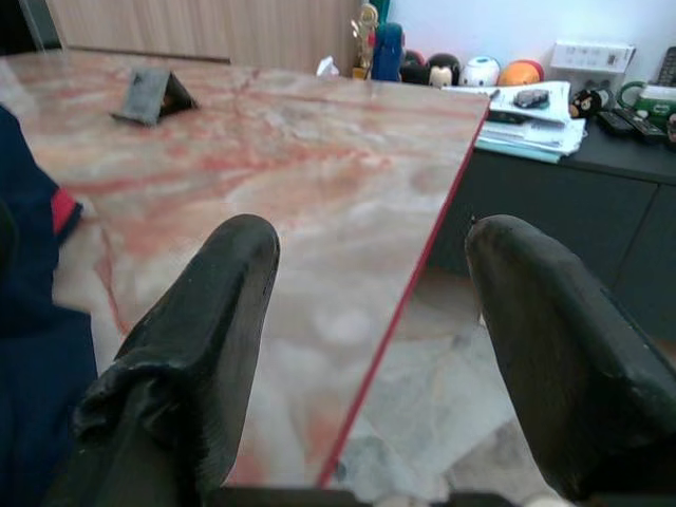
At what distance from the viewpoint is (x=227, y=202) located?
31.0 cm

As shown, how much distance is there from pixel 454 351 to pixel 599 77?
775mm

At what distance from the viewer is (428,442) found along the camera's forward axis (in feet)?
3.09

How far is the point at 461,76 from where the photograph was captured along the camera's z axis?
112.9 centimetres

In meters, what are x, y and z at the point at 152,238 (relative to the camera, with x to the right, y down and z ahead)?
(-0.116, -0.007, 0.268)

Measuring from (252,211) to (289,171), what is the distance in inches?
2.84

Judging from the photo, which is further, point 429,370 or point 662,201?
point 429,370

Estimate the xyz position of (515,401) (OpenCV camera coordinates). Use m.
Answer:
(0.033, 0.028, 0.080)

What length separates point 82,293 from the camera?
0.22 m

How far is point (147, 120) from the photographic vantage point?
0.45 meters

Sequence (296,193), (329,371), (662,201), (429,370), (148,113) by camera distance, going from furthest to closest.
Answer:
(429,370) → (662,201) → (148,113) → (296,193) → (329,371)

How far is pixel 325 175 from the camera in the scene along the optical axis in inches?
13.82

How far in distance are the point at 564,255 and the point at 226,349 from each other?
0.06m

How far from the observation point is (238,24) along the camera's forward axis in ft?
2.75

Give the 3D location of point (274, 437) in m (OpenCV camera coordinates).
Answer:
(-0.024, 0.070, 0.158)

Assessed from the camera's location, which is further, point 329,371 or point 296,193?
point 296,193

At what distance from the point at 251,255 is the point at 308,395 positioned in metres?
0.11

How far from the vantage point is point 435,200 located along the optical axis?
0.32 meters

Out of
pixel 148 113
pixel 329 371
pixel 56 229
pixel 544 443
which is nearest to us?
pixel 544 443

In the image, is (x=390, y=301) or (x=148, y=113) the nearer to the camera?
(x=390, y=301)

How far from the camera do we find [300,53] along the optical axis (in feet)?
3.38

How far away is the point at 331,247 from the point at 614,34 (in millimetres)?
1124

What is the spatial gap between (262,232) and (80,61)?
0.86 metres
